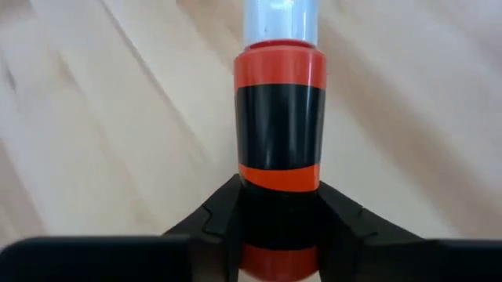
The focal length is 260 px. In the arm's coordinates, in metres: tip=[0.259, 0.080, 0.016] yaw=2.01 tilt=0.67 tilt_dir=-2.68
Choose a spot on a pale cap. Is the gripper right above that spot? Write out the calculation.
Pale cap: pixel (281, 21)
Going straight down, the gripper lands at: (276, 185)
Gap right in the picture ≈ 0.000 m
Gap up in the picture ≈ 0.044 m
Picture right, in the arm's axes = (cos(yaw), sin(yaw)) = (cos(2.01), sin(2.01)) = (-0.425, 0.905)
Picture up, in the arm's axes = (-sin(yaw), cos(yaw)) = (-0.905, -0.425)
Move = gap right × picture right + gap up × picture up = 0.000 × (-0.425, 0.905) + 0.044 × (-0.905, -0.425) = (-0.040, -0.019) m
Goal = tip + move = (0.259, 0.080) + (-0.040, -0.019) = (0.219, 0.061) m
Distance to move = √((-0.040)² + (-0.019)²) = 0.044 m
Lined up (within 0.02 m)? 0.044 ≥ 0.02, so no
